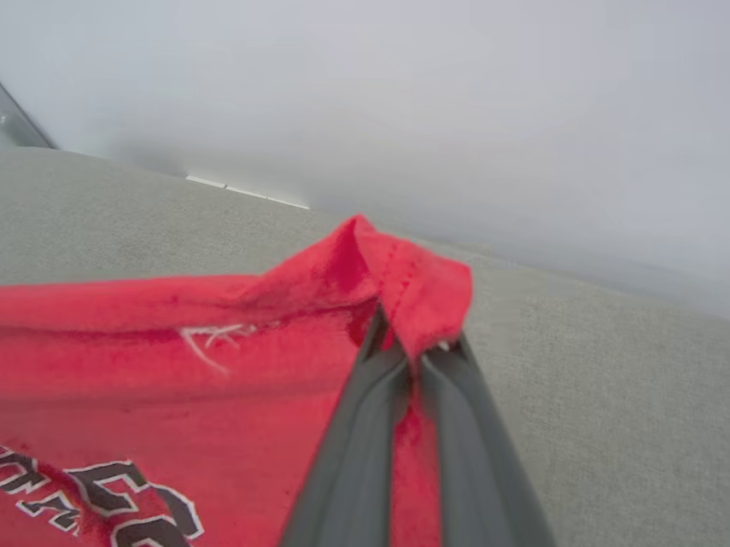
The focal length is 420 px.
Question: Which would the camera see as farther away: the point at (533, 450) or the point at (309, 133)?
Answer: The point at (309, 133)

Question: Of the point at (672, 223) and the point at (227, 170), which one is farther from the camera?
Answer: The point at (227, 170)

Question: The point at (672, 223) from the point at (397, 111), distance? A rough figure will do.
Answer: About 363 mm

